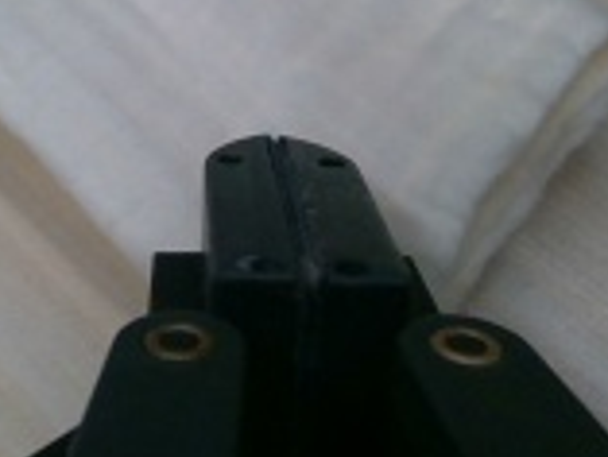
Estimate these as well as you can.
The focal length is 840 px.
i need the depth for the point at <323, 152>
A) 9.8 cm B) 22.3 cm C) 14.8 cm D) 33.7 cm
A) 9.8 cm
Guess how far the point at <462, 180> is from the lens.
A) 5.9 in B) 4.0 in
B) 4.0 in
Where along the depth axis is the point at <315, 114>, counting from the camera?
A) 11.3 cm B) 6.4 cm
A) 11.3 cm
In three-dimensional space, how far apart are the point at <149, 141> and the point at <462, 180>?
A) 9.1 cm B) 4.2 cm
B) 4.2 cm
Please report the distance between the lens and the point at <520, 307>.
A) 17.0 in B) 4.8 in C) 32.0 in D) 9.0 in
B) 4.8 in
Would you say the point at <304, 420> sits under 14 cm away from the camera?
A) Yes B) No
A) Yes
